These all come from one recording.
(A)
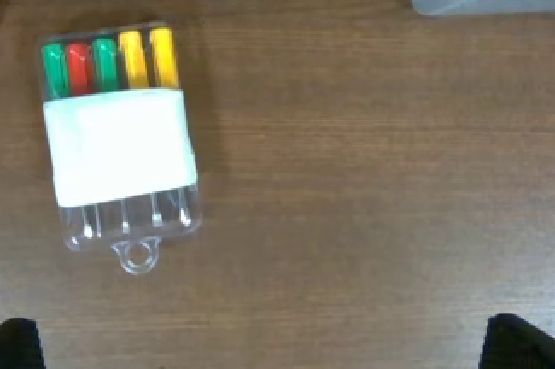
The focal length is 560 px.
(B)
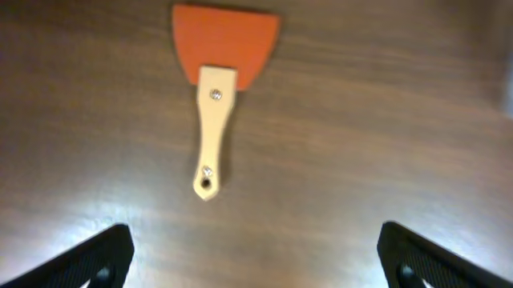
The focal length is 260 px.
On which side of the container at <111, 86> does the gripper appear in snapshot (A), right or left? right
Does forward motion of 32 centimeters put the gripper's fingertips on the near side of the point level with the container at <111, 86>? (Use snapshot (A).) nope
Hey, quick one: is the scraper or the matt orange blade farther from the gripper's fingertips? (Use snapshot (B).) the matt orange blade
